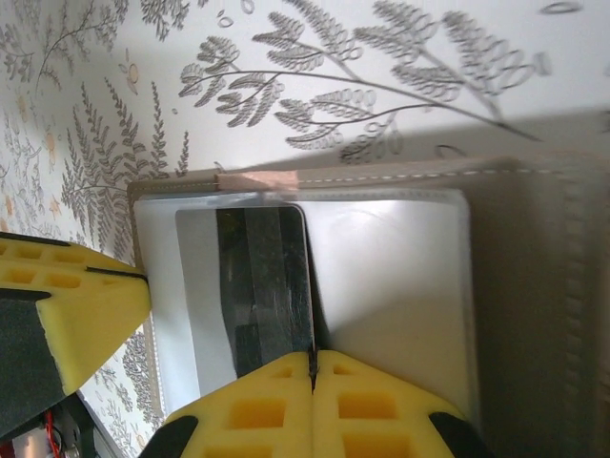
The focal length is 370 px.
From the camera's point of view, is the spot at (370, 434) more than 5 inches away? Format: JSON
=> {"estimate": false}
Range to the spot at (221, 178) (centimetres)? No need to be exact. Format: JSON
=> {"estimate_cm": 12}
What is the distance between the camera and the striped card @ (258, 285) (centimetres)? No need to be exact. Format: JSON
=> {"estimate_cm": 10}
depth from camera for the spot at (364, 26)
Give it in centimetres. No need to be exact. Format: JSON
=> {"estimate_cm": 8}
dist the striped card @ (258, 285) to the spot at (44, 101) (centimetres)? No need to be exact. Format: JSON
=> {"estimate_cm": 22}
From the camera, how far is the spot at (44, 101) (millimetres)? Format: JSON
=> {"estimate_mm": 228}
